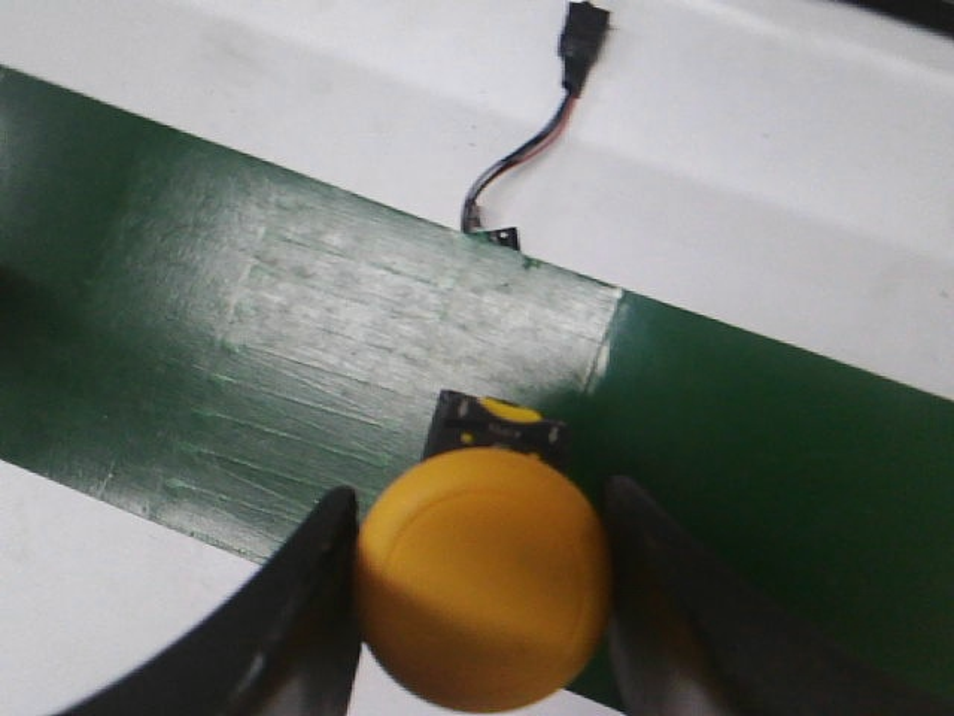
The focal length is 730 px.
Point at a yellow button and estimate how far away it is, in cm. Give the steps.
Pixel: (482, 570)
Opposite edges: (355, 579), (608, 579)
Apparent span = 608 - 355 = 253 px
Actual span ~ 3.4 cm
Depth = focal length * actual span / apparent span = 730 * 3.4 / 253 = 9.8 cm
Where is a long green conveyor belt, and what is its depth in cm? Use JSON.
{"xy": [233, 336], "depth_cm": 29.0}
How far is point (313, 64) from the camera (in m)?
0.366
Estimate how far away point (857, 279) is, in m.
0.337
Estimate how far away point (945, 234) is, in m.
0.336
